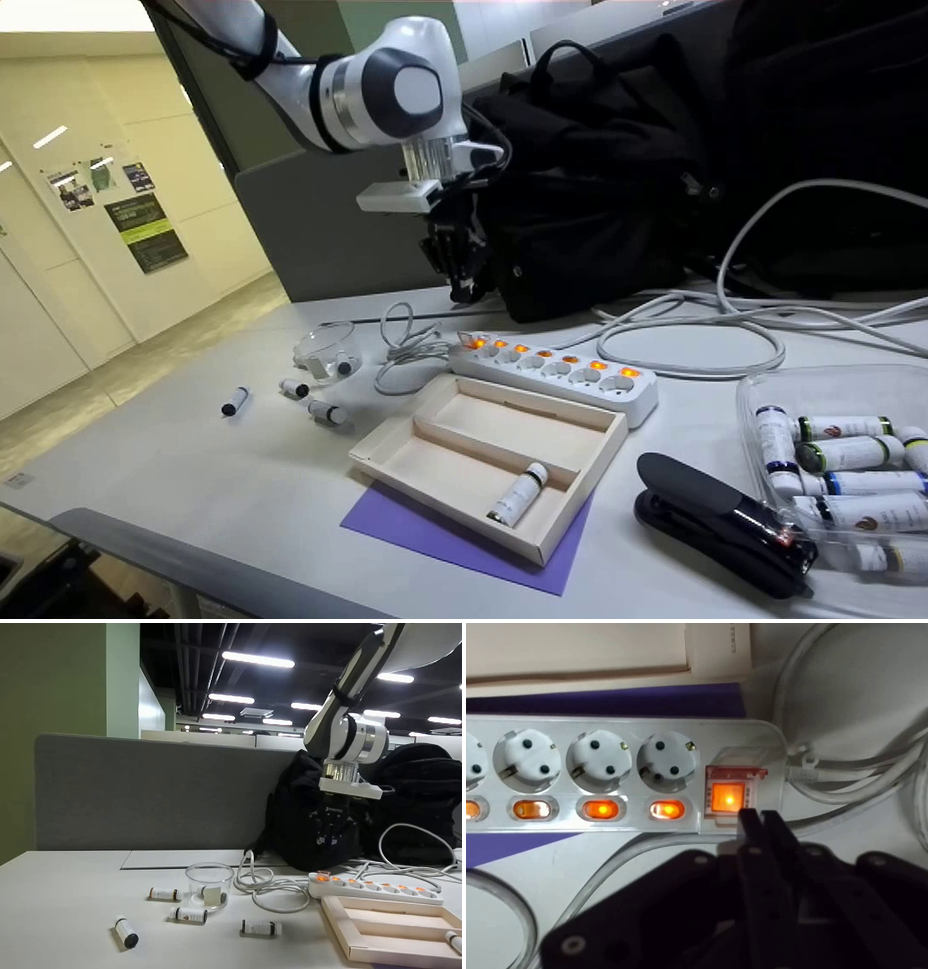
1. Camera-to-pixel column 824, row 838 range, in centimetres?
30.6
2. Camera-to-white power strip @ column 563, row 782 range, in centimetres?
23.4
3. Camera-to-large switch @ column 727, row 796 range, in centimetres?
24.8
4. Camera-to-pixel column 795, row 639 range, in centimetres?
26.5
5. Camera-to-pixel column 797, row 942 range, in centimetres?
7.8
